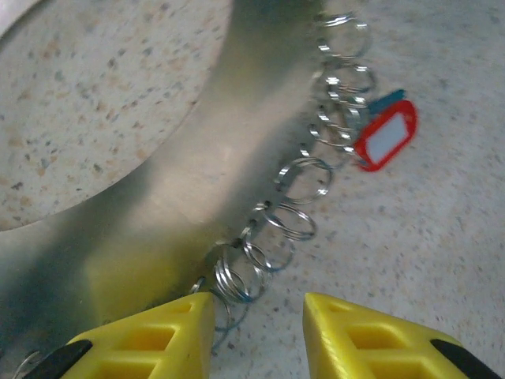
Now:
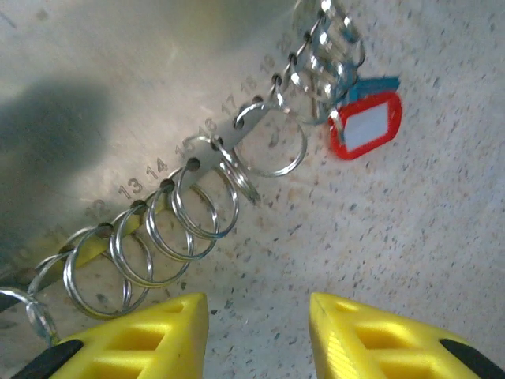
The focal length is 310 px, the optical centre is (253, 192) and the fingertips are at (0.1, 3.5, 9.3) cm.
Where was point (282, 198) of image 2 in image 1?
[316, 211]
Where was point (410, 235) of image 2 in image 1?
[446, 225]
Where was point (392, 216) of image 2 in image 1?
[422, 210]
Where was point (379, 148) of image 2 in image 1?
[398, 154]
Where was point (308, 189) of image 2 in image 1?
[338, 201]
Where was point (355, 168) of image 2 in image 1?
[378, 176]
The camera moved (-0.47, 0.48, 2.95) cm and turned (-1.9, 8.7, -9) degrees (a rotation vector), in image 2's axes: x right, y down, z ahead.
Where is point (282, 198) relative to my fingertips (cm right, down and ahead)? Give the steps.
In image 1: (316, 211)
Lens distortion: small
Corrected for the turn = (316, 211) rotated by (1.9, -8.7, 9) degrees = (265, 206)
Disparity in x = 265 - 282 = -17 px
Pixels from centre = 265 - 253 = 12 px
Depth = (focal length * move right - pixels from centre * move ahead) / disparity = (310 * (-0.47) - 12 * 2.95) / (-17) = (-145.7 - 35.4) / (-17) = -181.1 / (-17) = 10.7 cm
Right of the camera = (x - centre x) * depth / focal length = (282 - 253) * 10.7 / 310 = 1.0 cm
Down from the camera = (y - centre y) * depth / focal length = (198 - 192) * 10.7 / 310 = 0.2 cm
From the fingertips = (right, down, depth) - fingertips = (1.0, 0.2, 10.7) - (0.1, 3.5, 9.3) = (0.9, -3.3, 1.4) cm
Would closing now pinch that exact spot? no
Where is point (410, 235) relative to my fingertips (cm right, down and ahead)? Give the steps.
In image 1: (446, 225)
Lens distortion: small
Corrected for the turn = (446, 225) rotated by (1.9, -8.7, 9) degrees = (379, 236)
Disparity in x = 379 - 410 = -31 px
Pixels from centre = 379 - 253 = 126 px
Depth = (focal length * move right - pixels from centre * move ahead) / disparity = (310 * (-0.47) - 126 * 2.95) / (-31) = (-145.7 - 371.7) / (-31) = -517.4 / (-31) = 16.7 cm
Right of the camera = (x - centre x) * depth / focal length = (410 - 253) * 16.7 / 310 = 8.5 cm
Down from the camera = (y - centre y) * depth / focal length = (235 - 192) * 16.7 / 310 = 2.3 cm
From the fingertips = (right, down, depth) - fingertips = (8.5, 2.3, 16.7) - (0.1, 3.5, 9.3) = (8.4, -1.2, 7.4) cm
Would closing now pinch that exact spot? no
